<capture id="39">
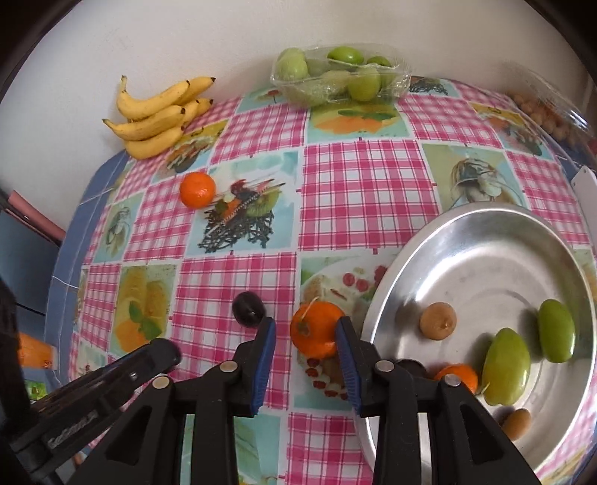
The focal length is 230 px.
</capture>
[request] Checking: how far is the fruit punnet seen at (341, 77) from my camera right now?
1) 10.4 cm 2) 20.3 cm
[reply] 2
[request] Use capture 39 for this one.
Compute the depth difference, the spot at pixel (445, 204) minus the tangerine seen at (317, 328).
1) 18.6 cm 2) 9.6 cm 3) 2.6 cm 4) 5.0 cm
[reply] 4
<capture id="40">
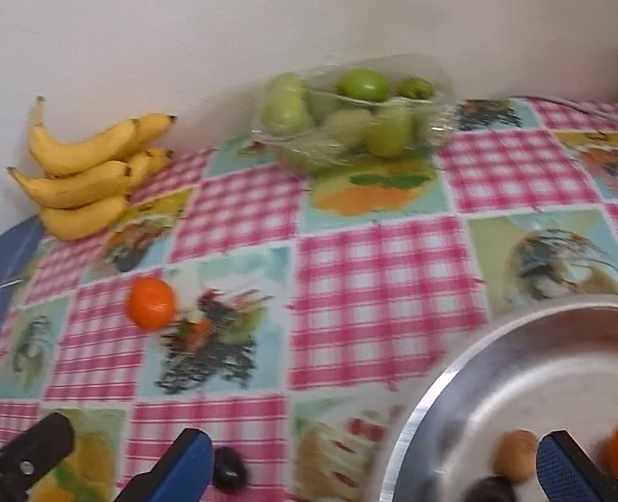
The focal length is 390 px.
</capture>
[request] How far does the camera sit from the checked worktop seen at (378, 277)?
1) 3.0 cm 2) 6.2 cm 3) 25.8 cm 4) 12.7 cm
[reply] 3
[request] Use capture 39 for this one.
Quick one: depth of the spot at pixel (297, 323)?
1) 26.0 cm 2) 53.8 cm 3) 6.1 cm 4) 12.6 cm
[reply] 4
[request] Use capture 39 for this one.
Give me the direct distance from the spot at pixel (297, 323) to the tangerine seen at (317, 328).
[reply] 1.3 cm
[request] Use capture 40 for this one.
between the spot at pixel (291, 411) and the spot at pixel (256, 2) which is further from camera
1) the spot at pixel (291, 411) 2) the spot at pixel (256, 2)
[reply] 2
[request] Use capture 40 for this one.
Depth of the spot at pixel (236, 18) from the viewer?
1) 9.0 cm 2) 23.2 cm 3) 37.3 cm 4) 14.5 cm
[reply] 3
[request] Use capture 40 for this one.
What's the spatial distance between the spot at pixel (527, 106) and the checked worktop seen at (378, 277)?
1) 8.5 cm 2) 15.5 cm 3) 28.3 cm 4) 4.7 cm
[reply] 3
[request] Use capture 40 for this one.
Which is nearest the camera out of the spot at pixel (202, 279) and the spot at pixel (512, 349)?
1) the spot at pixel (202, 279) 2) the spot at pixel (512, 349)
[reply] 2
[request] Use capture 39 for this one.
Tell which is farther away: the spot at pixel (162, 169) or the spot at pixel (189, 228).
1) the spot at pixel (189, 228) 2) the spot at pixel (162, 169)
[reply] 2
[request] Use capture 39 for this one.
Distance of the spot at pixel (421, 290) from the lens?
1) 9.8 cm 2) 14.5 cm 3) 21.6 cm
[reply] 2
